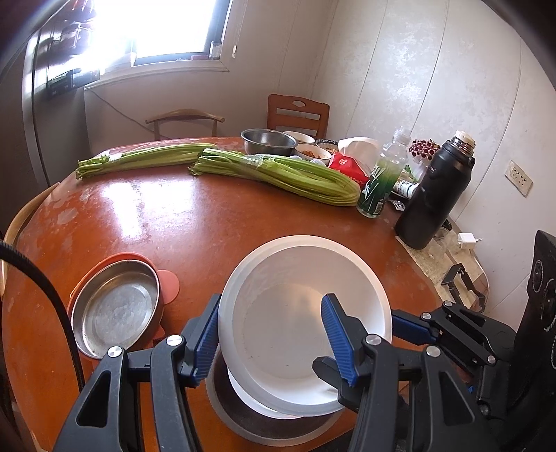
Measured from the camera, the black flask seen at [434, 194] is 0.35 m away.
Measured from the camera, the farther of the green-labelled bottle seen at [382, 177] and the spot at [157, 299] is the green-labelled bottle seen at [382, 177].
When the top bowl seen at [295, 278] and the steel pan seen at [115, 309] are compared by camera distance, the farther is the steel pan.
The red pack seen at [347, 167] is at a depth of 0.50 m.
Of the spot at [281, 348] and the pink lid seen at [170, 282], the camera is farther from the pink lid seen at [170, 282].
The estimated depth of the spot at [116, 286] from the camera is 0.22 m.
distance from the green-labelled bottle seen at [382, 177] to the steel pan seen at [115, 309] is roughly 0.53 m
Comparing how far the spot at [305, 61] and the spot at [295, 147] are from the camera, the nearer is the spot at [295, 147].
